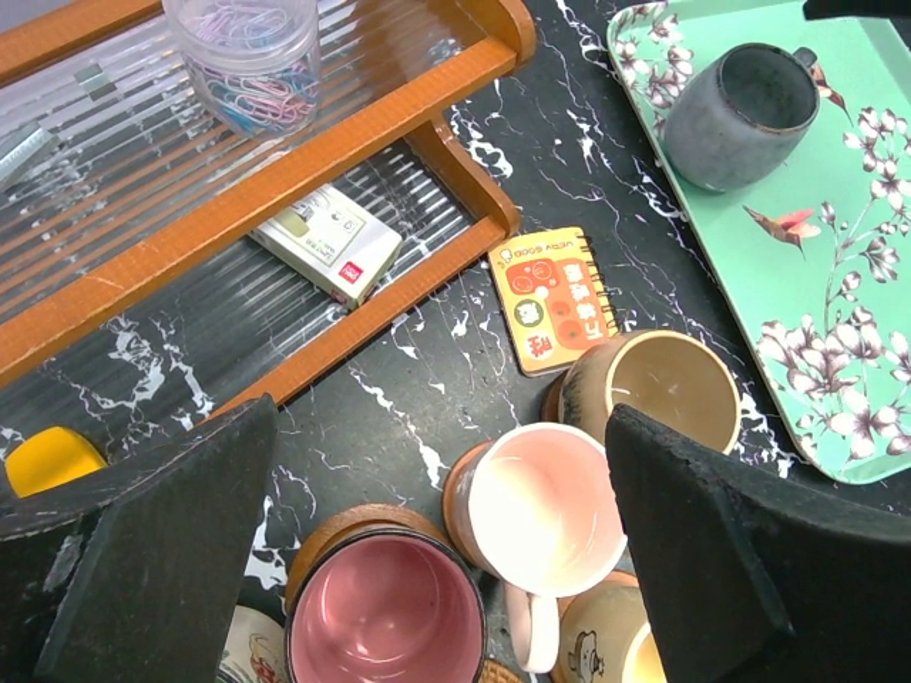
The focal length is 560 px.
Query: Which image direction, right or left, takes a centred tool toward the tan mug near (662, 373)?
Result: right
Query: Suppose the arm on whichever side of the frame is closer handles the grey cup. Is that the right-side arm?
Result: yes
